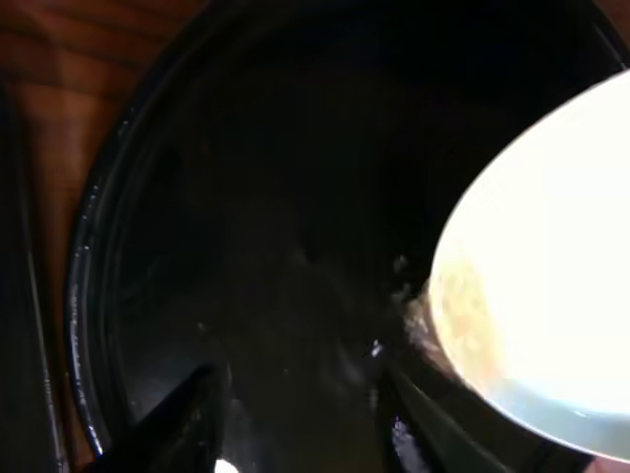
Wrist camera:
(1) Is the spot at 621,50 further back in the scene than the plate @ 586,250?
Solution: yep
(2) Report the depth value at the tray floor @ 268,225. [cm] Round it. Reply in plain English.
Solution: Measured from the camera, the tray floor @ 268,225 is 21 cm away.
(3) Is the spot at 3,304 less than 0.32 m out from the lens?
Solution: yep
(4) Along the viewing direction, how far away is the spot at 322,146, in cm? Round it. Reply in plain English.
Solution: The distance from the camera to the spot at 322,146 is 21 cm.
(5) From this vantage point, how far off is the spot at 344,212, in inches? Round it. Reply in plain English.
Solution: In this image, the depth of the spot at 344,212 is roughly 9 in.
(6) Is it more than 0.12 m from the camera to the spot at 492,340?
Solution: yep
